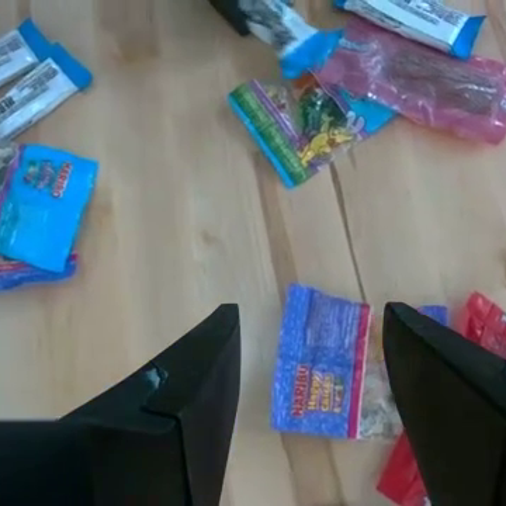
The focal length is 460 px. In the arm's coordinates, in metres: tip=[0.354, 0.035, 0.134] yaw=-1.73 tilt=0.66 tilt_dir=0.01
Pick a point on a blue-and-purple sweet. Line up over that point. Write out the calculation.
Blue-and-purple sweet: pixel (323, 357)
Spot straight below the gripper: (335, 360)
Offset right in the picture: about -0.005 m
Offset up in the picture: about 0.002 m
Picture right, in the arm's axes = (cos(yaw), sin(yaw)) = (cos(-1.73), sin(-1.73)) = (-0.159, -0.987)
Picture up, in the arm's axes = (-sin(yaw), cos(yaw)) = (0.987, -0.159)
Move = offset right * picture right + offset up * picture up = -0.005 * (-0.159, -0.987) + 0.002 * (0.987, -0.159) = (0.003, 0.005) m
New position = tip + move = (0.354, 0.035) + (0.003, 0.005) = (0.357, 0.040) m
Length of the move = sqrt(0.003^2 + 0.005^2) = 0.006 m
Lined up to begin with (within 0.02 m)? 0.006 < 0.02, so yes
